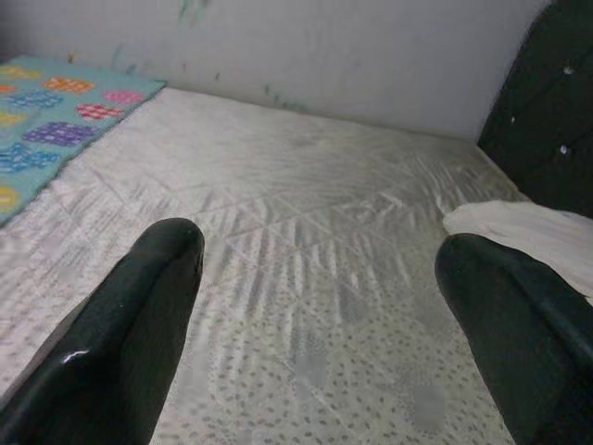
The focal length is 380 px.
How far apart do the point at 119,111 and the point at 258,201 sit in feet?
1.970

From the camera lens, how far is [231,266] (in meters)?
0.657

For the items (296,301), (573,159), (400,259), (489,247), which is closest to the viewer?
(489,247)

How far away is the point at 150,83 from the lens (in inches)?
54.17

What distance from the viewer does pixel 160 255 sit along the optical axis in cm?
7.8

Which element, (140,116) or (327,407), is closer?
(327,407)

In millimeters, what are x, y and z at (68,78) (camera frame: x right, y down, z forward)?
(-780, -488, 1268)

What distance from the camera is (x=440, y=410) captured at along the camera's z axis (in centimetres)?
49.8

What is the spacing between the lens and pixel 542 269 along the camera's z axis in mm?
75

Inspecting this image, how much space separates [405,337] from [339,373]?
13.9 centimetres

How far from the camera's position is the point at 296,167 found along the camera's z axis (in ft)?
3.426

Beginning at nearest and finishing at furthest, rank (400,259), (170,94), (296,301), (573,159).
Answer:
1. (296,301)
2. (400,259)
3. (573,159)
4. (170,94)

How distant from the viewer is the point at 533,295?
6.9cm

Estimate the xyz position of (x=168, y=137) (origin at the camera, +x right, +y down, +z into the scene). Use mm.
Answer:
(-366, -238, 1054)

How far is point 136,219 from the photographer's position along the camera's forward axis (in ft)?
2.364

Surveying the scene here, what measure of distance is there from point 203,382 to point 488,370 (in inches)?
17.83

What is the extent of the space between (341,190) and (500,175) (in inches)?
25.63

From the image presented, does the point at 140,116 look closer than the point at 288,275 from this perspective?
No

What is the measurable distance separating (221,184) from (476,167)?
2.965ft

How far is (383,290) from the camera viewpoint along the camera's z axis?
0.679 metres

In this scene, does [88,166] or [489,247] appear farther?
[88,166]

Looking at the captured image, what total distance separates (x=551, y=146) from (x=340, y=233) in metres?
0.759

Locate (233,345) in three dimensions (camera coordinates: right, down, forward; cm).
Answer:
(-9.1, 17.2, 52.3)
